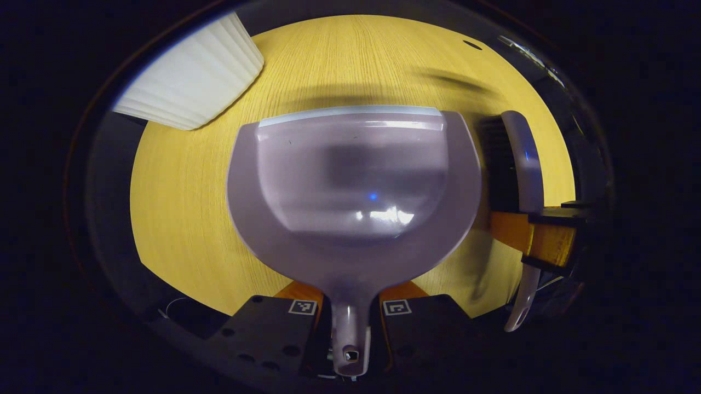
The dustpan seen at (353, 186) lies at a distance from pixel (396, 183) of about 4.1cm.
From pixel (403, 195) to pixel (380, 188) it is 2.3cm.
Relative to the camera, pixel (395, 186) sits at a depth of 16.1cm.
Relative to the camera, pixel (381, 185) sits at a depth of 16.2cm.
